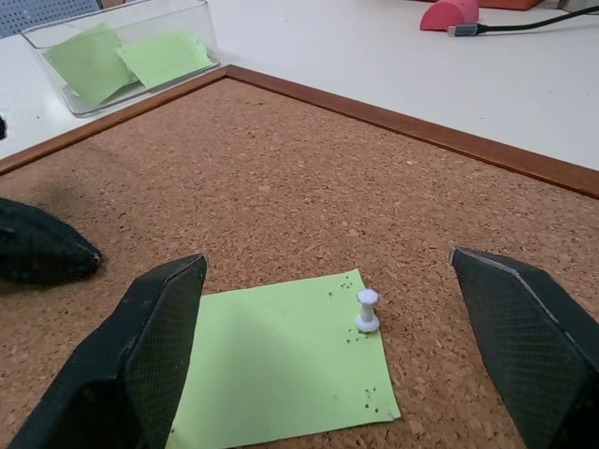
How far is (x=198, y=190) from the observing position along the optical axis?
0.18 meters

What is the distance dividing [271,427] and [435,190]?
120mm

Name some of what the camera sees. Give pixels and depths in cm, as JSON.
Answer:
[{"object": "white pushpin", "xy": [367, 310], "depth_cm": 11.2}, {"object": "green note", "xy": [280, 370], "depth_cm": 11.0}]

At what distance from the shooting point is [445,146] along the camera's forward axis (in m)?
0.19

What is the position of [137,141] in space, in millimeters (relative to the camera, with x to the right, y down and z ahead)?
(-101, -54, 233)

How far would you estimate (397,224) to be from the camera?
0.15 meters

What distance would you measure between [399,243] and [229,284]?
2.64 inches

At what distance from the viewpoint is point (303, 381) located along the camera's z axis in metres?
0.11

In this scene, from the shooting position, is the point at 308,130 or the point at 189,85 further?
the point at 189,85

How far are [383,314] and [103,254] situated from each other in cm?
11.9

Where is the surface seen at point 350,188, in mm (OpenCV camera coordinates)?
(26, -17, 173)

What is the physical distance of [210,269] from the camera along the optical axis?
14.4 centimetres

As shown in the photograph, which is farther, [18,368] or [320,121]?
[320,121]

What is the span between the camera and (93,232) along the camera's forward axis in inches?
6.66

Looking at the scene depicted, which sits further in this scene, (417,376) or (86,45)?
(86,45)

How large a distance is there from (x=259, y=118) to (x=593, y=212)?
0.18 metres

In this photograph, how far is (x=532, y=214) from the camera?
0.485ft

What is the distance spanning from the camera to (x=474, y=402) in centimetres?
9.8
